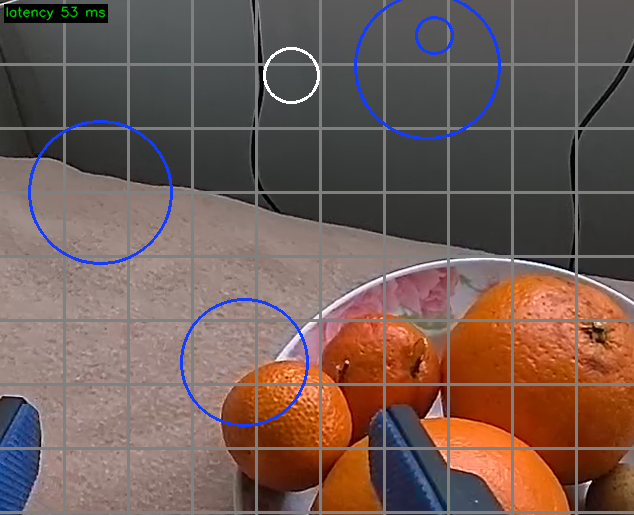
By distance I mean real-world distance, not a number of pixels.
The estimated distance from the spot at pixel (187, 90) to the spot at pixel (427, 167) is 18.9 cm.
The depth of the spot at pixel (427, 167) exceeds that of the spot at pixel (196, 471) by 21.5 cm.
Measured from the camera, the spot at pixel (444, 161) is 41.4 cm away.
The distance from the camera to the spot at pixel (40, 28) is 45.6 cm.
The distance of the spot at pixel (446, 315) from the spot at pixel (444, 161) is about 20.3 cm.
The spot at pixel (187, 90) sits 44.5 cm from the camera.
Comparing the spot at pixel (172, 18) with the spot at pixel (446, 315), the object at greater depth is the spot at pixel (172, 18).
